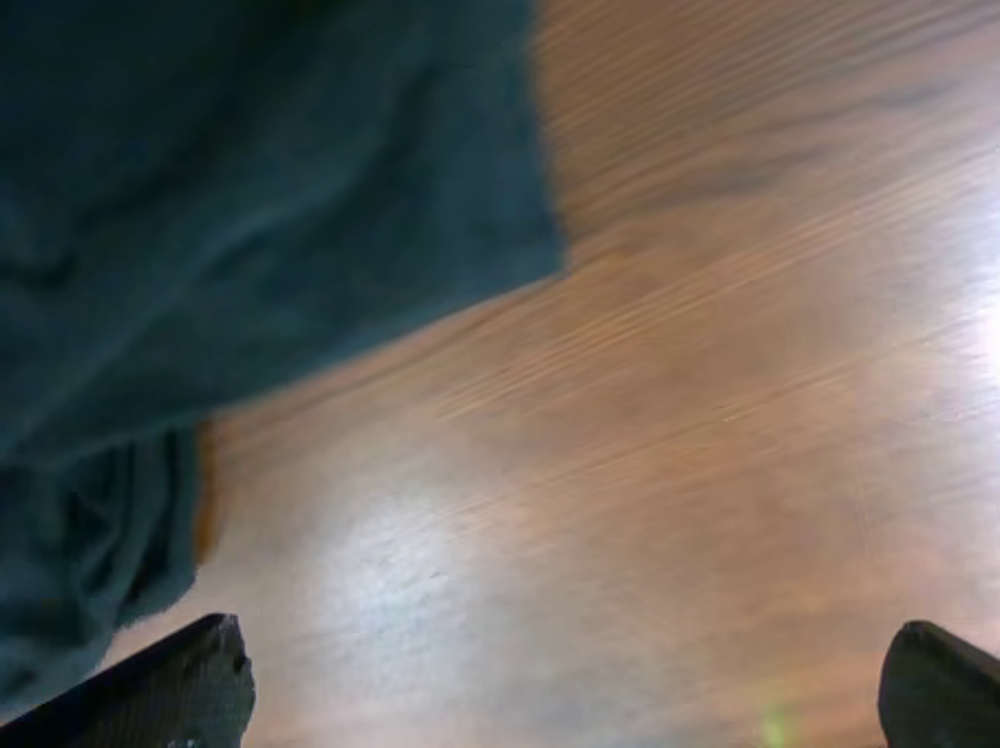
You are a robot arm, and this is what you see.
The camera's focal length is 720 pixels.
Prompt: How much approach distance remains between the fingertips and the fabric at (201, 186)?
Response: The fabric at (201, 186) is 0.175 meters ahead.

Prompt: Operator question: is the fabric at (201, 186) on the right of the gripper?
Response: No

